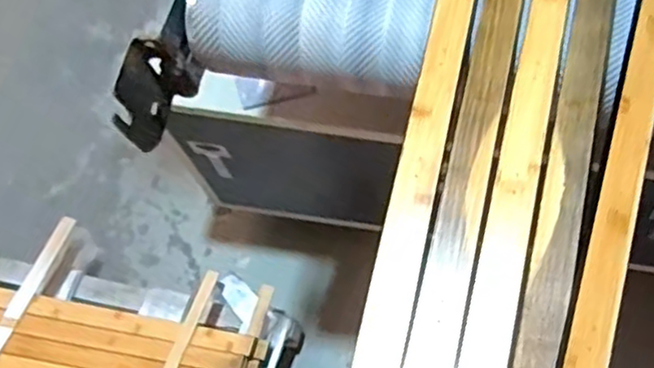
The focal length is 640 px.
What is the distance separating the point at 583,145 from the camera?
0.574 m

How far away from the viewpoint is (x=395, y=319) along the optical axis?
1.749 feet

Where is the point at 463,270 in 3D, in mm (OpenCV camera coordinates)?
(118, 73, 536)

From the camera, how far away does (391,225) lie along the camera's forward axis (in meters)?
0.575

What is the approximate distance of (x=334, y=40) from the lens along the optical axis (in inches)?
29.30

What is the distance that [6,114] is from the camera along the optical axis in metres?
2.011

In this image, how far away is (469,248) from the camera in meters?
0.548

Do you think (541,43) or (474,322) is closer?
(474,322)

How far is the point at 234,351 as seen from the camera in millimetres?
1308

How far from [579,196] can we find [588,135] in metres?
0.065

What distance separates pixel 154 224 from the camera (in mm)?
1727

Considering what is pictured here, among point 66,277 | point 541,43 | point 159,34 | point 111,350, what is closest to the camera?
point 541,43

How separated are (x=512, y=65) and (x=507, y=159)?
0.362 ft

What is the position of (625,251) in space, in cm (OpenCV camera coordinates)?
(25.5, 5.6, 51.4)

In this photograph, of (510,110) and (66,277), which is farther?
(66,277)

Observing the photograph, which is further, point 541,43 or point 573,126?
point 541,43

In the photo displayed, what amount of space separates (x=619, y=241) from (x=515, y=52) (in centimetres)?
23.2

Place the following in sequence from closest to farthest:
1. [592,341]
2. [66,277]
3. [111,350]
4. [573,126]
[592,341], [573,126], [111,350], [66,277]

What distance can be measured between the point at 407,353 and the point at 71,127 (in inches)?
65.01

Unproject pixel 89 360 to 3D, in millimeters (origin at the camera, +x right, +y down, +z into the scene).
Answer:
(-457, 357, 1364)

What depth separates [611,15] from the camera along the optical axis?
2.141ft

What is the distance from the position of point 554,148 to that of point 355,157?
0.929m

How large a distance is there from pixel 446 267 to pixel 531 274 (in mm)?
74
